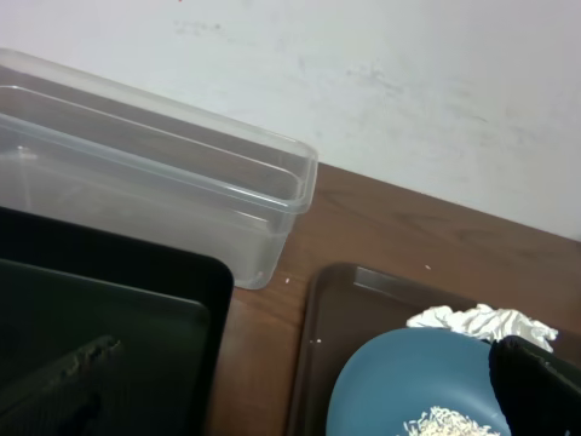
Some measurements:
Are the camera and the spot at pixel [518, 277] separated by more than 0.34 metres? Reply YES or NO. YES.
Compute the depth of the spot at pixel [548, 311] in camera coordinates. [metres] The z-distance from the camera to the spot at pixel [548, 311] is 0.45 metres.
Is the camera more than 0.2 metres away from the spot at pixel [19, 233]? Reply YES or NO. YES.
